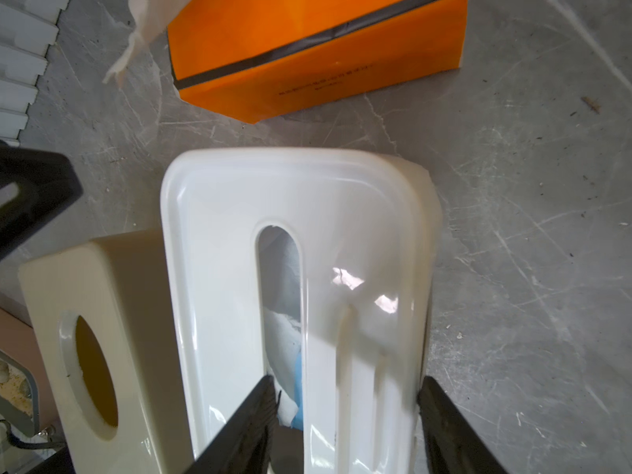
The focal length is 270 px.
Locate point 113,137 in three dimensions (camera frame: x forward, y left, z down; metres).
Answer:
(0.307, 0.214, -0.099)

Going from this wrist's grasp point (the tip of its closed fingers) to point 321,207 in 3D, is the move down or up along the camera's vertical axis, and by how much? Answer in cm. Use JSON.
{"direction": "up", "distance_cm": 6.1}

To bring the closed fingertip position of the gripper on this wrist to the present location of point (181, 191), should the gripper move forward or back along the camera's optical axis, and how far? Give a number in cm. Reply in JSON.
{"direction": "forward", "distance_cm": 4.0}

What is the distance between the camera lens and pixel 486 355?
0.179 metres

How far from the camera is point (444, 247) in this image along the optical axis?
0.183m

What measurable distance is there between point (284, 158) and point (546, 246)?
171 millimetres

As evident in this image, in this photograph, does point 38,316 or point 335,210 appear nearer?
point 335,210

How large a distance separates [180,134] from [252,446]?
0.266 metres

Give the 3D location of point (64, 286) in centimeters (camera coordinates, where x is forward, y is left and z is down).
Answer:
(20.9, 17.7, 3.3)

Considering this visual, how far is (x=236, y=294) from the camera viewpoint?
130 millimetres

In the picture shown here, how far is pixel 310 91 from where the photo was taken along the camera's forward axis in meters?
0.182

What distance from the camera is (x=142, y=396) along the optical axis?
19.3 cm

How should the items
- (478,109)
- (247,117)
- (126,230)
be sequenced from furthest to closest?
(126,230) → (247,117) → (478,109)

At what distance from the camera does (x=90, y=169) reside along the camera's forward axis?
33.1cm

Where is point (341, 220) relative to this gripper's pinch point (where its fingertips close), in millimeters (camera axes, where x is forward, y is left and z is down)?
(2, 0, -56)

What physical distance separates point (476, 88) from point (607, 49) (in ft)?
0.222

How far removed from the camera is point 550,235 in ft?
0.510

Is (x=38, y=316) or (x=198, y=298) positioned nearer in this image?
(x=198, y=298)

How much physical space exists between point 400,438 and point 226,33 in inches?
7.64

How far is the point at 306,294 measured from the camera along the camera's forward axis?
4.25 inches

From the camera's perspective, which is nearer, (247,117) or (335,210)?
(335,210)

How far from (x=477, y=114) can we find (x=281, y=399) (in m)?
0.197

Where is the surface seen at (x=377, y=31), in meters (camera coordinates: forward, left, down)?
(0.122, -0.029, -0.089)

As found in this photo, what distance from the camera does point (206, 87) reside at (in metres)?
0.163

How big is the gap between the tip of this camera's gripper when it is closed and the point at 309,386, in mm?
24

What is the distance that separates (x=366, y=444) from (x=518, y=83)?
203mm

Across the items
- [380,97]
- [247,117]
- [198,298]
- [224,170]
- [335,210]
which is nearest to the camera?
[335,210]
